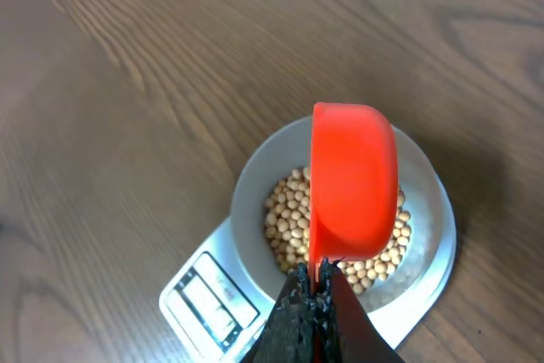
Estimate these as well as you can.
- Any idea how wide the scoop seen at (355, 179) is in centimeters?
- 3 cm
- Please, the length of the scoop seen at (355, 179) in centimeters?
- 5 cm
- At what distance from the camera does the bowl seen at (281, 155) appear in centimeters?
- 22 cm
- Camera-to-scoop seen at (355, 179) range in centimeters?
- 11 cm
